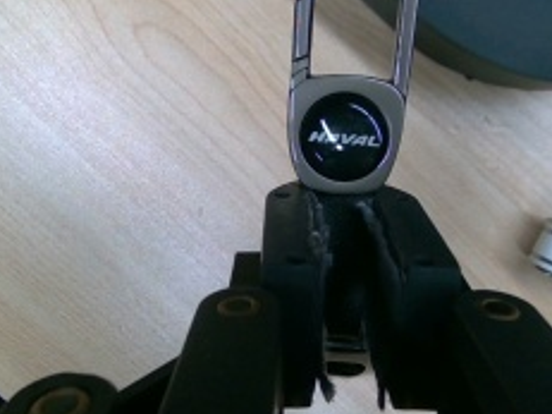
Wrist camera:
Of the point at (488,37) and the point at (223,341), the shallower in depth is the point at (223,341).
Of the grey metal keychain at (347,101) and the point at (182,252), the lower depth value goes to the grey metal keychain at (347,101).
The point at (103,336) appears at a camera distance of 19.3 cm.
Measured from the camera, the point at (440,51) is 15.5 cm away.
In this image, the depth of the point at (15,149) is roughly 18.4 cm.
